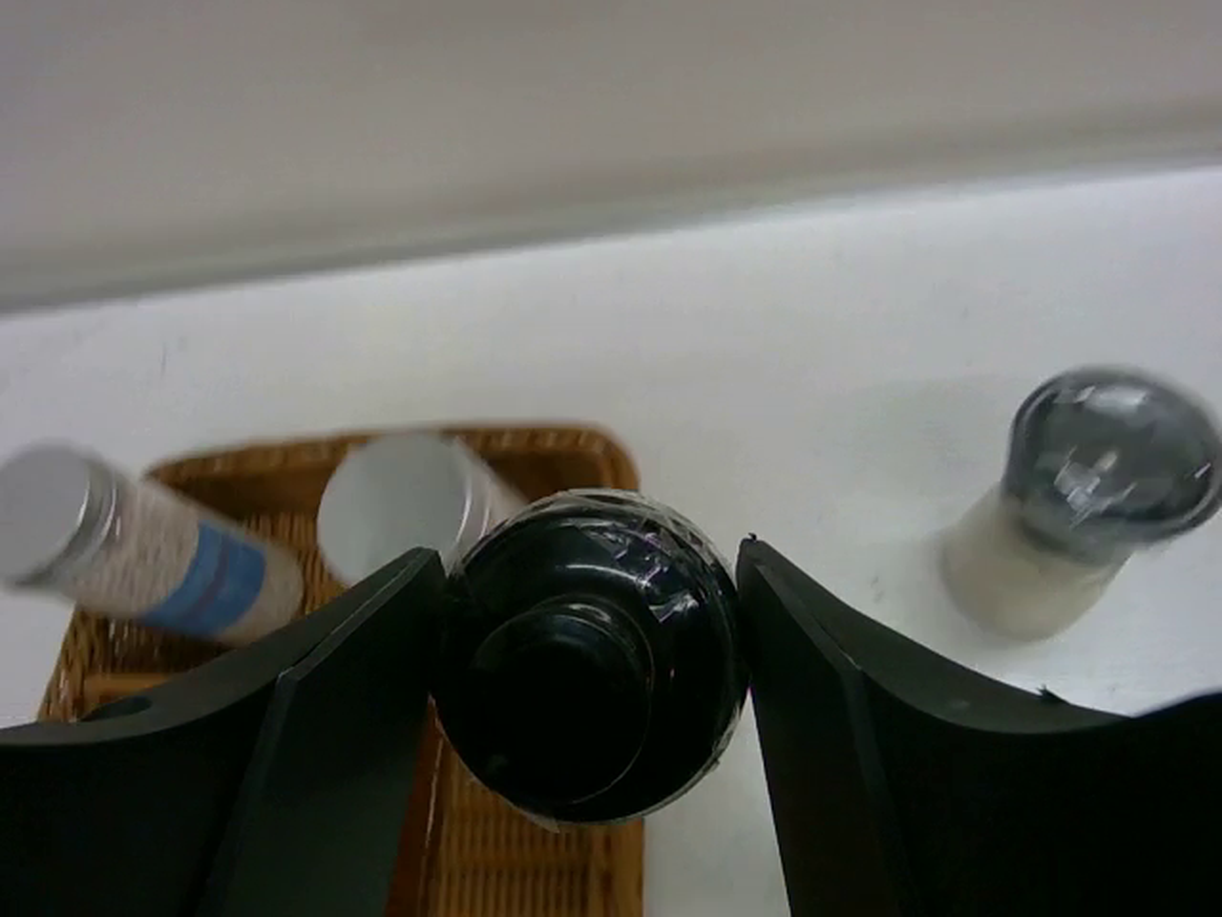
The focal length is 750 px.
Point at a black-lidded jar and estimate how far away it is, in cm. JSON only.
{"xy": [592, 677], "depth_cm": 11.4}
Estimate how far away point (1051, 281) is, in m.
0.421
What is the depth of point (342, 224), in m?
0.530
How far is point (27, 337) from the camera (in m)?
0.587
